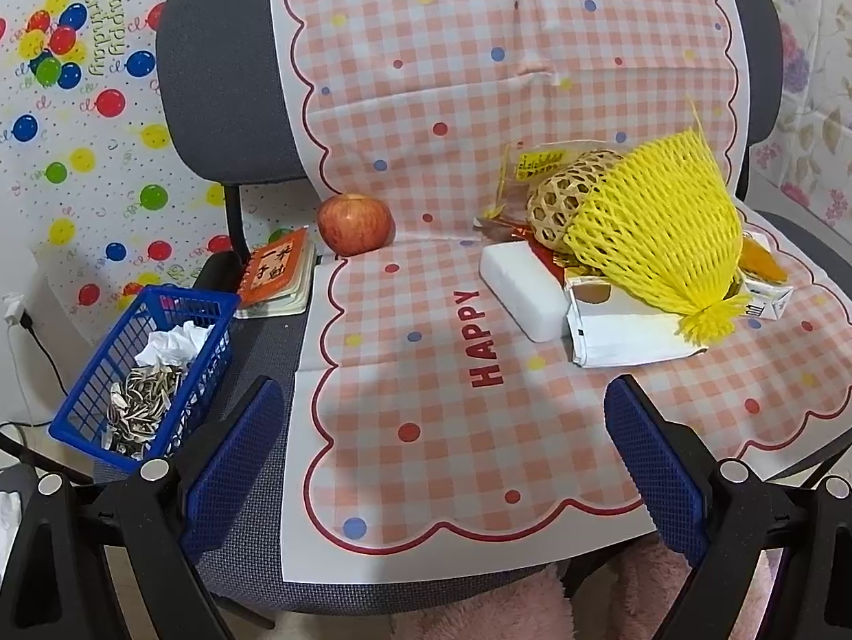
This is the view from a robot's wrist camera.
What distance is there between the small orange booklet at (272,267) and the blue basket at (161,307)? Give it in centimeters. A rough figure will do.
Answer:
around 13cm
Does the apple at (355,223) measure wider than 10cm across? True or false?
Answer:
false
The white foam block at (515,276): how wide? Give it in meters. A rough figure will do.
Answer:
around 0.05m
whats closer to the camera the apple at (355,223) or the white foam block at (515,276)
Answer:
the white foam block
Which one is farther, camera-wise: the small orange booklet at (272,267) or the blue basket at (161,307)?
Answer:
the small orange booklet
